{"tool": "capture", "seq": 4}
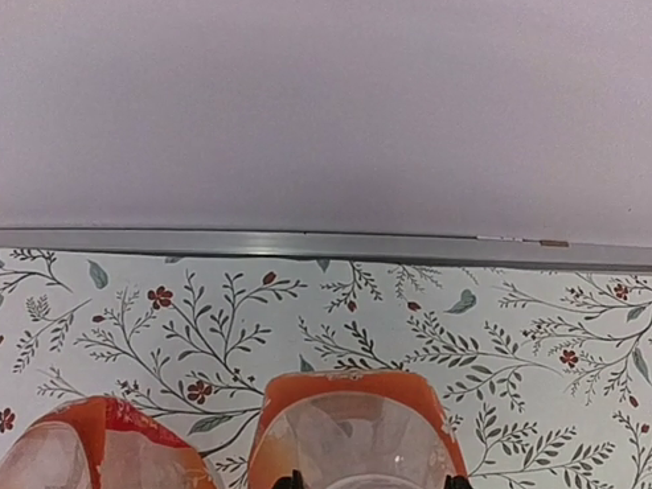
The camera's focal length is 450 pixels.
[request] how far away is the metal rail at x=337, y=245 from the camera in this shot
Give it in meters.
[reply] Its depth is about 0.339m.
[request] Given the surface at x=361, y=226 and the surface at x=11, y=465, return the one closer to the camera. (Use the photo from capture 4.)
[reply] Should be the surface at x=11, y=465.
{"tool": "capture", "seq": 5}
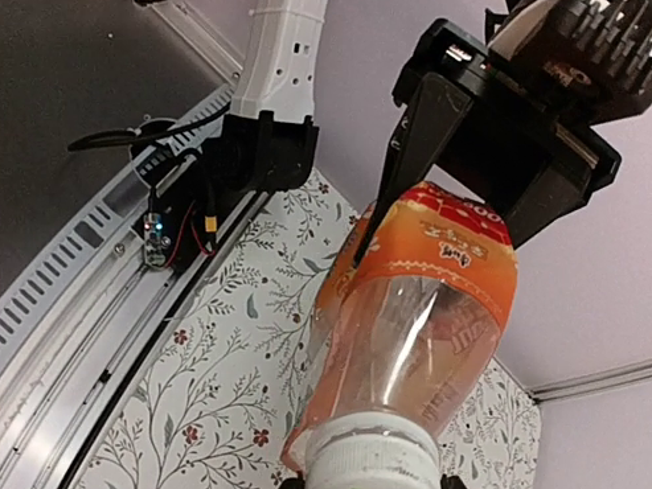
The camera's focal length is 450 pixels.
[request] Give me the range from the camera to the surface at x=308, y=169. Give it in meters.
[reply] 0.415m, roughly.
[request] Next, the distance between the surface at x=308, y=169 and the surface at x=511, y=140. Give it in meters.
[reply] I'd say 0.268m.
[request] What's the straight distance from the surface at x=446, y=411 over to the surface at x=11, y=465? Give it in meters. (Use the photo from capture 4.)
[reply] Approximately 0.243m.
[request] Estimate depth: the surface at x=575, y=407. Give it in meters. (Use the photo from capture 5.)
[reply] About 0.780m from the camera.
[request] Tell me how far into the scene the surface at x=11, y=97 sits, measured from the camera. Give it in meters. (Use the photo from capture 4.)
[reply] It's about 0.232m away.
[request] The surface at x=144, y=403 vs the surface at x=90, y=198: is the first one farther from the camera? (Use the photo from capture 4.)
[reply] No.
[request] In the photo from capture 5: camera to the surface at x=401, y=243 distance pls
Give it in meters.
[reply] Close to 0.130m.
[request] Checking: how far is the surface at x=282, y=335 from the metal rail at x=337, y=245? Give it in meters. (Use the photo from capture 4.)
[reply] The distance is about 0.084m.
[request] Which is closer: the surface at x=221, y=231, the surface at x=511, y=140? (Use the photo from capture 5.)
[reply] I'd say the surface at x=511, y=140.
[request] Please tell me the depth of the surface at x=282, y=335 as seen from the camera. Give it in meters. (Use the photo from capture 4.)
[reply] The camera is 0.294m from the surface at x=282, y=335.
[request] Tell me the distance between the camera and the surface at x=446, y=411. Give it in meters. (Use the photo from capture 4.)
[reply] The camera is 0.267m from the surface at x=446, y=411.
